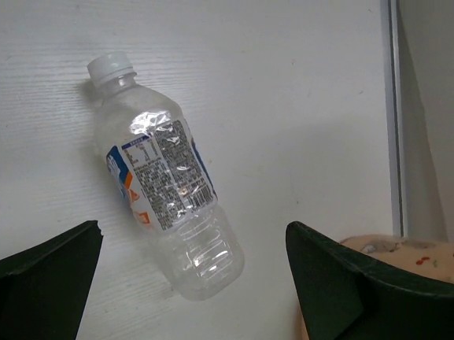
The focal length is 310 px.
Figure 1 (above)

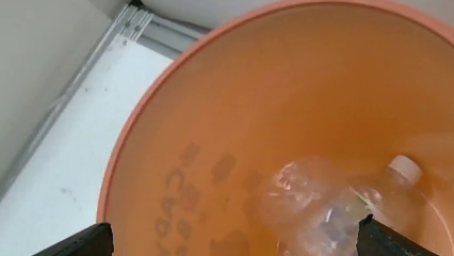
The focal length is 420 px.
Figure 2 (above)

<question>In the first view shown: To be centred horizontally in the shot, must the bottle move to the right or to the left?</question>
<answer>right</answer>
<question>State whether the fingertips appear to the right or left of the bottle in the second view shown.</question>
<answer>left</answer>
